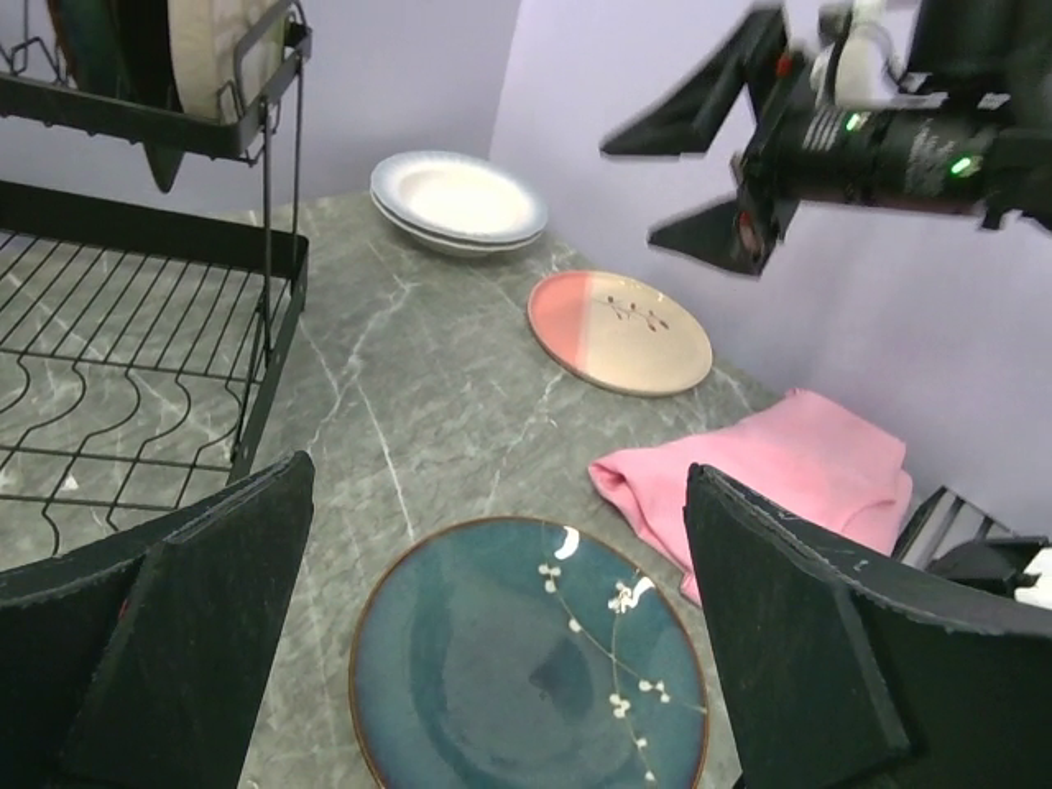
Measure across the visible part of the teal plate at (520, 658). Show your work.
Actual size ≈ 21.2 cm
Edges: (352, 653), (694, 653)
Size in the image = 694 - 352 = 342 px
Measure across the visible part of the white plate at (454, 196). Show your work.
Actual size ≈ 20.6 cm
Edges: (372, 175), (545, 219)
Size in the image = √((545 - 372)² + (219 - 175)²) = 179 px
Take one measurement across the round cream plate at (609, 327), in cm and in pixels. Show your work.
Actual size ≈ 20.8 cm
Edges: (532, 291), (704, 377)
Size in the image = √((704 - 532)² + (377 - 291)²) = 192 px
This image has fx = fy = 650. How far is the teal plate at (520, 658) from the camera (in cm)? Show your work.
Distance from the camera = focal length · actual size / size in the image = 650 · 21.2 / 342 = 40.3 cm
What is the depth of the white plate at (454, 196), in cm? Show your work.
Distance from the camera = focal length · actual size / size in the image = 650 · 20.6 / 179 = 74.8 cm
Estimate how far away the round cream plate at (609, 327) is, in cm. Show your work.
Distance from the camera = focal length · actual size / size in the image = 650 · 20.8 / 192 = 70.4 cm
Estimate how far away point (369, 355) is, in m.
0.586
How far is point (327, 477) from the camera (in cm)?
47.6
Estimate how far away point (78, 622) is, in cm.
7.1
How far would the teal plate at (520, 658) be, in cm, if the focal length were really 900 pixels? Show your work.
Distance from the camera = focal length · actual size / size in the image = 900 · 21.2 / 342 = 55.8 cm
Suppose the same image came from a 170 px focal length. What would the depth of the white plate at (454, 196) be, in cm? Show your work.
Distance from the camera = focal length · actual size / size in the image = 170 · 20.6 / 179 = 19.6 cm
